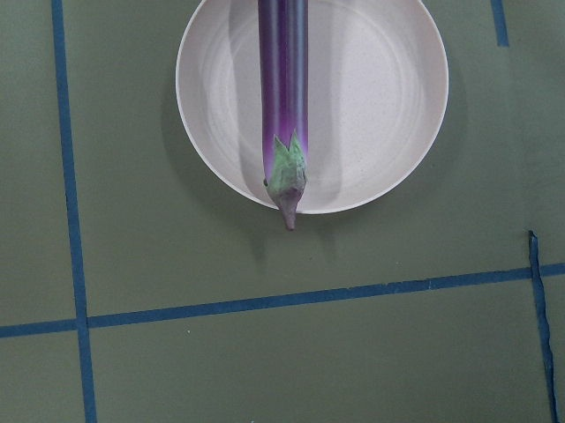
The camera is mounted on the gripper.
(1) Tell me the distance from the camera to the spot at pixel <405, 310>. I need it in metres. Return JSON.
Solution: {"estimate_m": 0.362}
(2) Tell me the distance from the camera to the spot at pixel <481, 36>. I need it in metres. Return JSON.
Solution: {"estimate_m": 0.374}
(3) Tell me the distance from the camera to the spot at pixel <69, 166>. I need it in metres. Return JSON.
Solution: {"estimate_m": 0.368}
